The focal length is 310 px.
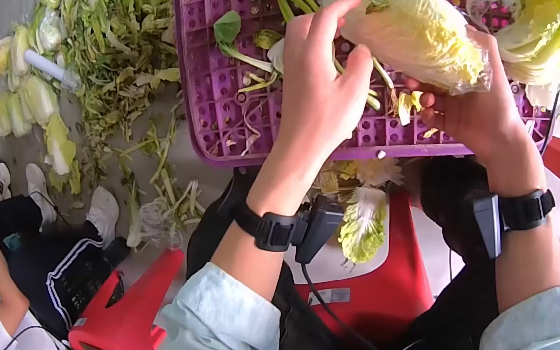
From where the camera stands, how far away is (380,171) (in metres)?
0.77

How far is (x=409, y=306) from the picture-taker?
45.7cm

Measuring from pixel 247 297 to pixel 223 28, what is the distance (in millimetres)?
343

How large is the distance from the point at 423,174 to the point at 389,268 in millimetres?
327

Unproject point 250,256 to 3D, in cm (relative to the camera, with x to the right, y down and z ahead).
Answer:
(-2.9, 7.4, 27.5)

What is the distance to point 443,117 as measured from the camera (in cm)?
30.8

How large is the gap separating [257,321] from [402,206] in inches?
22.39

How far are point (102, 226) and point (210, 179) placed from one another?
19.18 inches

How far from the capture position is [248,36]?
0.40 m

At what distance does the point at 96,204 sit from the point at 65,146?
0.847 ft

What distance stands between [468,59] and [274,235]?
9.37 inches

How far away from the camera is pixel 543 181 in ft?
0.72

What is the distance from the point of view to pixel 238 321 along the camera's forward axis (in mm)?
271

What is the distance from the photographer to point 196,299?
0.871 feet

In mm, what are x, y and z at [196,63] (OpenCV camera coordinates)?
(-134, -171, 442)

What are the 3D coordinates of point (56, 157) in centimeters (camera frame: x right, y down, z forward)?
(-87.3, -8.1, 94.7)

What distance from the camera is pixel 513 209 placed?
23.3 centimetres

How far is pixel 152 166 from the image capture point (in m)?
0.94
